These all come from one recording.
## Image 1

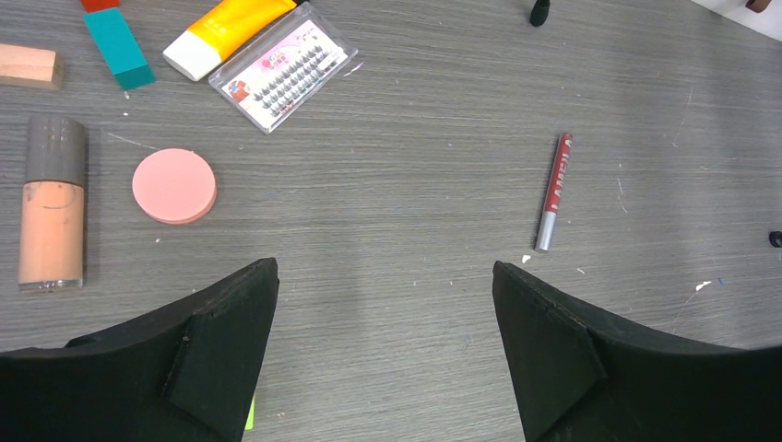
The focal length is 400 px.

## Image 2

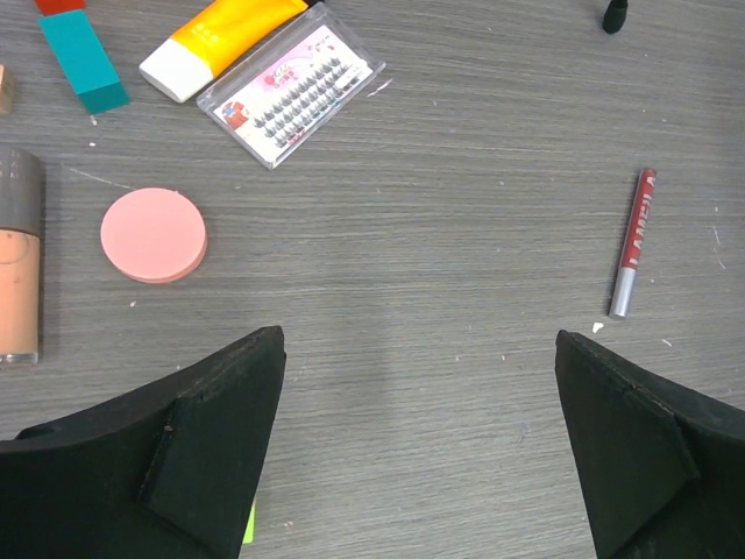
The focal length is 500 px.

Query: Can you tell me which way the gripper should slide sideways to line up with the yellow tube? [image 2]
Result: left
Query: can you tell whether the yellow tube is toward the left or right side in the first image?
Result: left
